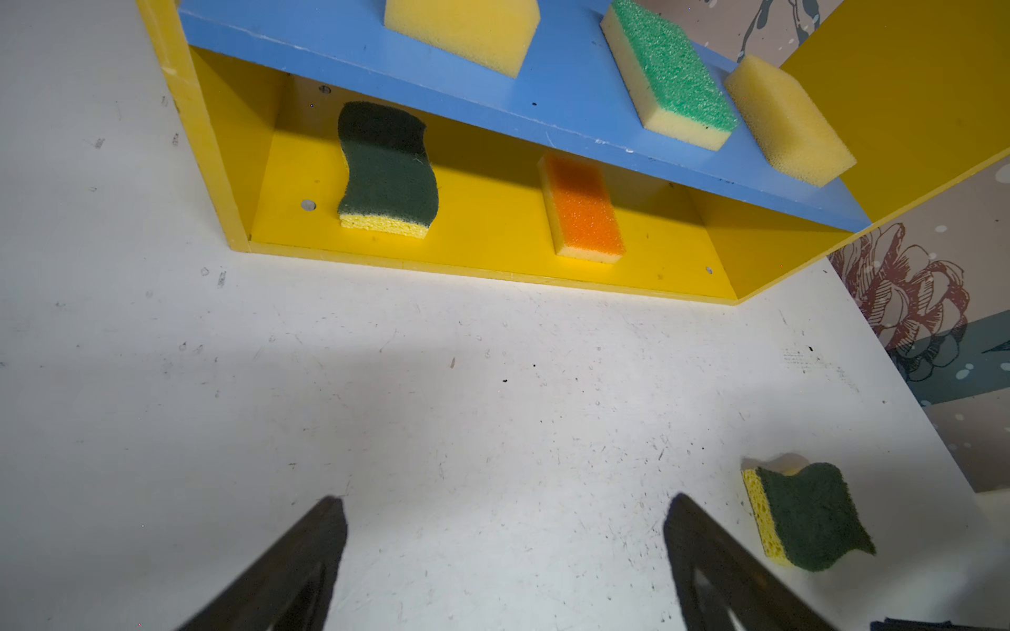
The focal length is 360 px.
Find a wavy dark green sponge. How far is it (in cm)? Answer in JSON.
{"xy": [388, 163], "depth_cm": 27.8}
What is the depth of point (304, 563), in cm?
7.6
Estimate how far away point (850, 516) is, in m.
0.317
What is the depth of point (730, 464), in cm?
32.3
